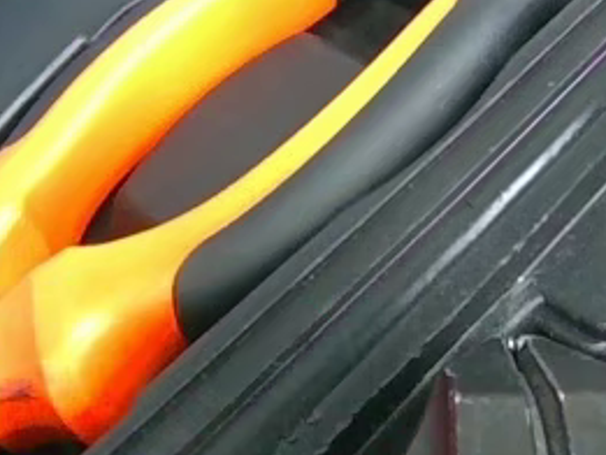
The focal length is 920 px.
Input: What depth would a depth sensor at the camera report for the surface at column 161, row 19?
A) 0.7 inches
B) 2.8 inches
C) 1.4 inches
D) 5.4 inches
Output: D) 5.4 inches
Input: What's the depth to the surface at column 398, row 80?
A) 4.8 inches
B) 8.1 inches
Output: A) 4.8 inches
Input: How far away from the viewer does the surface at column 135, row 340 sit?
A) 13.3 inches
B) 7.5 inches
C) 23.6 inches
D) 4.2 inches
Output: D) 4.2 inches
